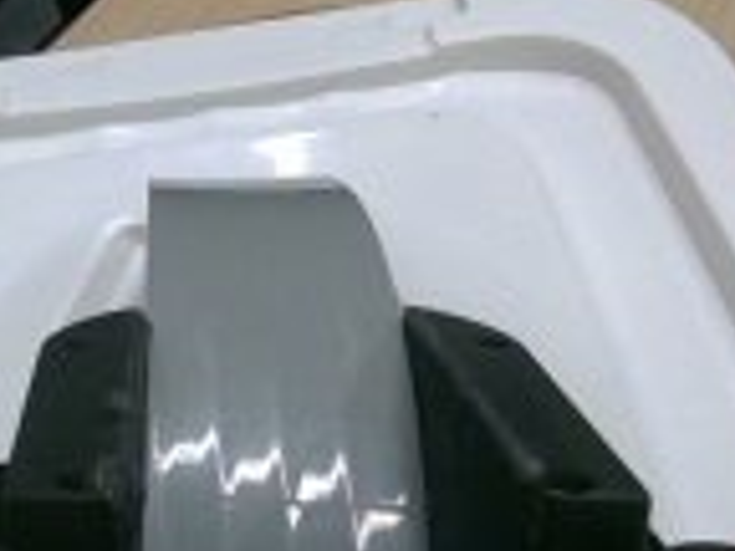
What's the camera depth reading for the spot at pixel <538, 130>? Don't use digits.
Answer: Twenty centimetres
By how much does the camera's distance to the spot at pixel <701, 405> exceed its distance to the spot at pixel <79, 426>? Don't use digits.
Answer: Seven centimetres
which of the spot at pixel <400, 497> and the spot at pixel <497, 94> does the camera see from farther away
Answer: The spot at pixel <497, 94>
